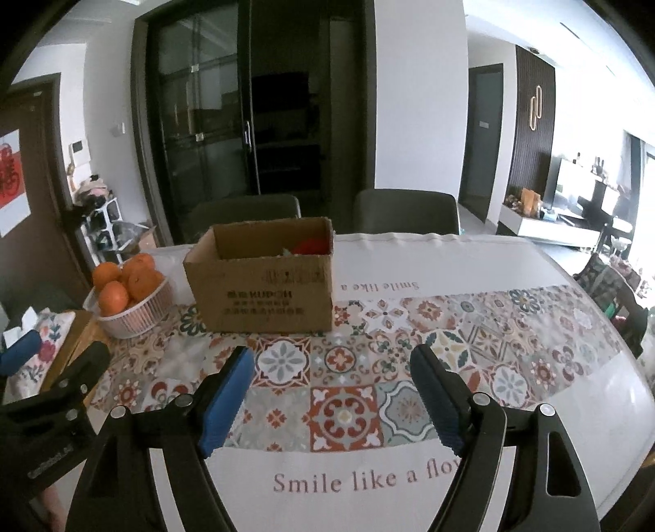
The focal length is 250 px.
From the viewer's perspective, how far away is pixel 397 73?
3.339 ft

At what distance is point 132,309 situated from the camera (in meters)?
0.364

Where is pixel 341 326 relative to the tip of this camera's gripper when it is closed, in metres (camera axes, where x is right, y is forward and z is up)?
(0.017, 0.310, -0.043)

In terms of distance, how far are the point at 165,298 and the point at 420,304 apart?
523 millimetres

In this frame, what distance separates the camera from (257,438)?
0.899ft

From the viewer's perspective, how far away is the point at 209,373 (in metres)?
0.354

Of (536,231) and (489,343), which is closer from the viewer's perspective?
(489,343)

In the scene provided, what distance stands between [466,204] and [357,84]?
2490 millimetres

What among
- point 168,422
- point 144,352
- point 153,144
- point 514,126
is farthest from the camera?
point 514,126

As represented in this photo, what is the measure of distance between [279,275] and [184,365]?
0.769 ft

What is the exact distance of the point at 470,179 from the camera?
8.870 ft

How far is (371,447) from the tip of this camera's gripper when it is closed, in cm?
22.3

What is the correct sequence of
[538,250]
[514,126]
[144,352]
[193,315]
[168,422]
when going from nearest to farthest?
[168,422] < [144,352] < [193,315] < [538,250] < [514,126]

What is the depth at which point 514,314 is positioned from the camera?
440 millimetres

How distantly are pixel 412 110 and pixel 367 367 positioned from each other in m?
1.429

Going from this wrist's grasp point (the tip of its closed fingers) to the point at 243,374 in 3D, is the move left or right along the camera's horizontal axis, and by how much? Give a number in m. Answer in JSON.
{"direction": "left", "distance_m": 0.040}

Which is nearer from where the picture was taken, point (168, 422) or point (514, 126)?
point (168, 422)

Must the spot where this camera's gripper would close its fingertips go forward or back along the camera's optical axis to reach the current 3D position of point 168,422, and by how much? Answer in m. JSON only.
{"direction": "back", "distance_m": 0.069}

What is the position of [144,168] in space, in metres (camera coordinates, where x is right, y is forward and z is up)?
(-1.260, 1.227, 0.765)

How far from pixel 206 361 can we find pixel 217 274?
0.153 meters

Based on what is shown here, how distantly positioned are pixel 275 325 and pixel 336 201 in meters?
1.442

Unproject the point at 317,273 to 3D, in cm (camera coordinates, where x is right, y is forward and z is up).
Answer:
(-2.0, 35.0, 1.1)

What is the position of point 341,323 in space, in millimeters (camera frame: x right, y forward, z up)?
(19, 447, -74)

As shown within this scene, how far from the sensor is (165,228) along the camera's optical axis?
1561mm

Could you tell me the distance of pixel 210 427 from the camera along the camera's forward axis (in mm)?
67

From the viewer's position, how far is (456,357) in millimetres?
371

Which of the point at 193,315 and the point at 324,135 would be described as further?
the point at 324,135
